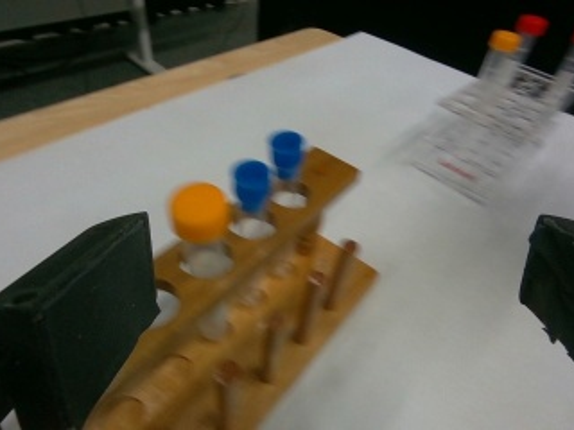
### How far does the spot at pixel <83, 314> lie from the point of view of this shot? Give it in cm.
6.5cm

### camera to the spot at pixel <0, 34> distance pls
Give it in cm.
175.4cm

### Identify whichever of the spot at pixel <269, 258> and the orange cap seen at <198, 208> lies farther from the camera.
The spot at pixel <269, 258>

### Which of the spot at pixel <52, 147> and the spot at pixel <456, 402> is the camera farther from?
The spot at pixel <52, 147>

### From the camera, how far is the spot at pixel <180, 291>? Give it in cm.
15.9cm

